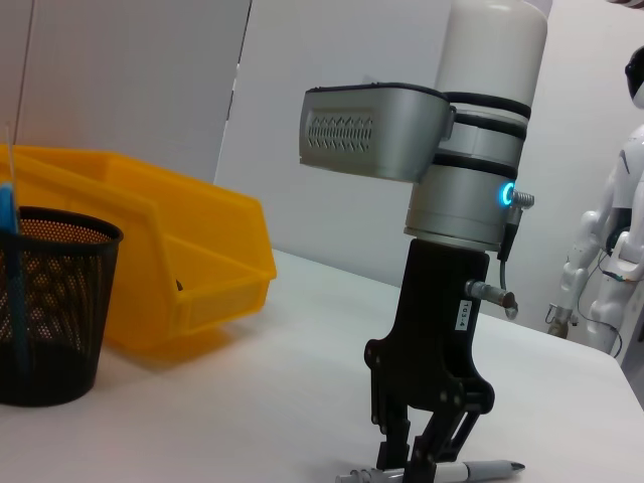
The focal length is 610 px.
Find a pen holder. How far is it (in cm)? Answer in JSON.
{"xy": [51, 301], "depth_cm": 36.3}
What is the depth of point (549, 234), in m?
2.375
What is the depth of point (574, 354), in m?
0.740
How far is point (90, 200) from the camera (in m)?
0.457
